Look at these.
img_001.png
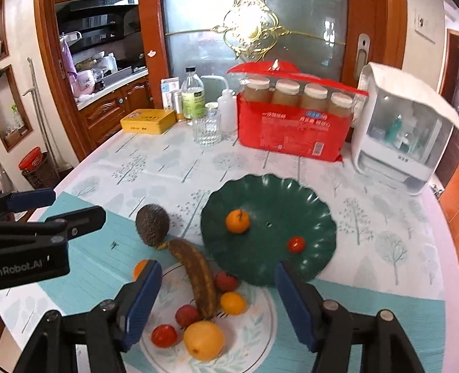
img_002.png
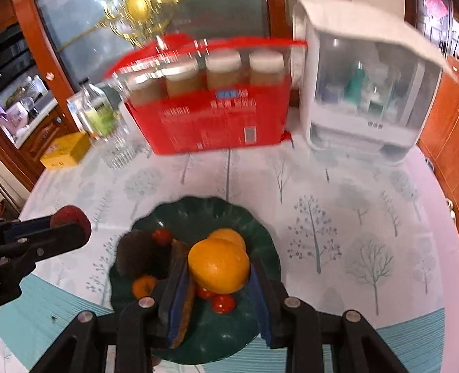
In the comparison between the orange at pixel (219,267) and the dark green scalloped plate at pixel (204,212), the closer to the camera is the orange.
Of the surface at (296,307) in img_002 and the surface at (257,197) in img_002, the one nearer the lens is the surface at (296,307) in img_002.
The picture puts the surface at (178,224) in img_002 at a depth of 31.4 centimeters.
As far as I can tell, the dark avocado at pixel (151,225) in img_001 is 31.4 centimeters from the camera.
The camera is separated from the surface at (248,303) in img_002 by 22.9 centimeters.
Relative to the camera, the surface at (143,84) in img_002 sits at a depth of 28.8 centimeters.
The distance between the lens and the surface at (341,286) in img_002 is 23.7 centimeters.
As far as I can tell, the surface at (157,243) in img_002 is 27.6 centimeters from the camera.
